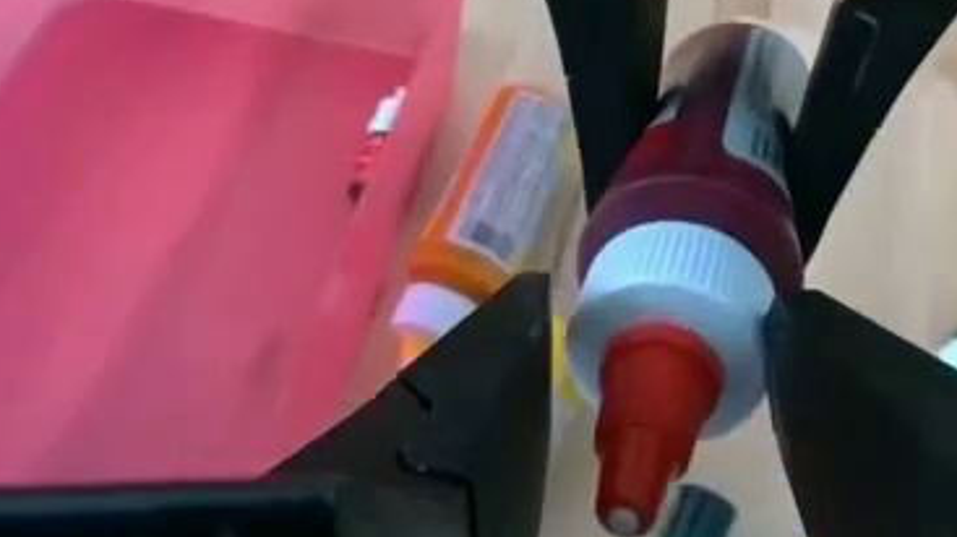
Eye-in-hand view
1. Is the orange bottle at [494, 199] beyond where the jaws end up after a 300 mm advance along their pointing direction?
no
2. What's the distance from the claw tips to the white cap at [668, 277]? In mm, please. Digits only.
8
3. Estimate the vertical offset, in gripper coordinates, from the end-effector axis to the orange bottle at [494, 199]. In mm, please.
down 47
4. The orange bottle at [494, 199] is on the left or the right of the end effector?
left
